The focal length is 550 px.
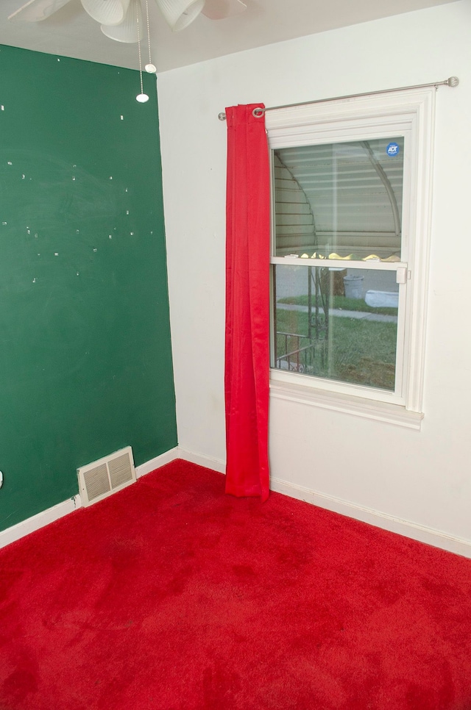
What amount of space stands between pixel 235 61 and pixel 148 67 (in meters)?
1.08

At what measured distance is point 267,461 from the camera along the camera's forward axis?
310 centimetres

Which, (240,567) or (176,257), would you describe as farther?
(176,257)

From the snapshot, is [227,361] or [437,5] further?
[227,361]

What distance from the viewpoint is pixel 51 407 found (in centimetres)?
289

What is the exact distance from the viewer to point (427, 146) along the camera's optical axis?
7.61ft

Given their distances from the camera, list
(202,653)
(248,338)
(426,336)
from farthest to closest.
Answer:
1. (248,338)
2. (426,336)
3. (202,653)

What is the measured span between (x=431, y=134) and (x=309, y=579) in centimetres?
200

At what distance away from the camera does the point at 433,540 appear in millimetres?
2656

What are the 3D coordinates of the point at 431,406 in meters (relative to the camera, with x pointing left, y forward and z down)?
(-0.91, 2.55, 0.24)

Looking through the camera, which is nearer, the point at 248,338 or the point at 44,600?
the point at 44,600

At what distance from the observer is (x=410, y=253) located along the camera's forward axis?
2480mm

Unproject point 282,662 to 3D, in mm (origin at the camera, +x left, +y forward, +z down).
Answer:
(-172, 2025, 1137)

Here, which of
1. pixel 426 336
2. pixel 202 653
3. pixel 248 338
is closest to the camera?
pixel 202 653

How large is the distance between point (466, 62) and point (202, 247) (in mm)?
1606

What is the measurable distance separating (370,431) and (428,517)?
19.4 inches

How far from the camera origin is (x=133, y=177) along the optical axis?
3.12 metres

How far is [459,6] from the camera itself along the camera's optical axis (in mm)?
2152

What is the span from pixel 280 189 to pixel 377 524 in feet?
6.00

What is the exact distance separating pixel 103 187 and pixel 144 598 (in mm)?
2080

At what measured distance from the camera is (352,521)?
2887 millimetres

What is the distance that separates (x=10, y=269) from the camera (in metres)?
2.61

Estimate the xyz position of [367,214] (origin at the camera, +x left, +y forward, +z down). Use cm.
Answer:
(-63, 263, -67)
